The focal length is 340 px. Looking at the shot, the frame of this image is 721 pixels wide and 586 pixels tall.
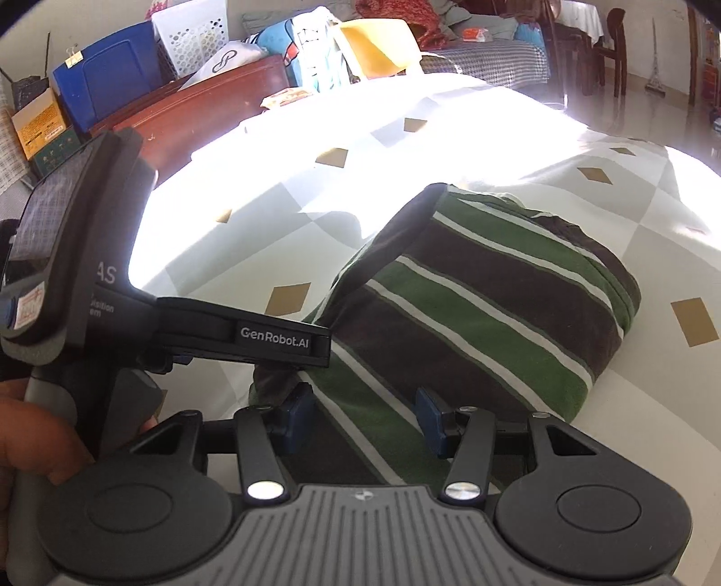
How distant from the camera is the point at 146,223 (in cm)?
38.8

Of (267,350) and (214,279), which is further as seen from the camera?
(214,279)

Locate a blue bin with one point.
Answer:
[109,82]

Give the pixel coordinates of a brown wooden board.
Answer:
(215, 104)

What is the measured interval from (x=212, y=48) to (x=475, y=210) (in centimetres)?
90.0

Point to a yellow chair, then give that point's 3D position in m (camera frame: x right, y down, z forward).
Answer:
[375,40], at (0.031, -0.690, 0.643)

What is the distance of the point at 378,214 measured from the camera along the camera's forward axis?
0.40 meters

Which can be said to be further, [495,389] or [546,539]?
[495,389]

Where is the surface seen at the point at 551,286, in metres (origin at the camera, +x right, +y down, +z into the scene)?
(0.111, -0.016, 0.176)

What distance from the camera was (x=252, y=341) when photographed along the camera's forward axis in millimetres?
127

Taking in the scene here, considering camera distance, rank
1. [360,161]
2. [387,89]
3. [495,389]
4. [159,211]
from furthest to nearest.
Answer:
[387,89] > [360,161] > [159,211] > [495,389]

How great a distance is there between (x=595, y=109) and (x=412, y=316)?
2.58 meters

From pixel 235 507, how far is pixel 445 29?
6.648 feet

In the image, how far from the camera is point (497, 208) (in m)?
0.22

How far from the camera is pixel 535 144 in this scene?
1.630 feet

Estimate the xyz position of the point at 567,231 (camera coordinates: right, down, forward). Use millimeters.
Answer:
(141, -57, 195)

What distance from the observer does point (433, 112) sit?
1.787ft

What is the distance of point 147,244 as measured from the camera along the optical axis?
1.176ft

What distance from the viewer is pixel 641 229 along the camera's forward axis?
231 mm

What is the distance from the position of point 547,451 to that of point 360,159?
48.4 centimetres
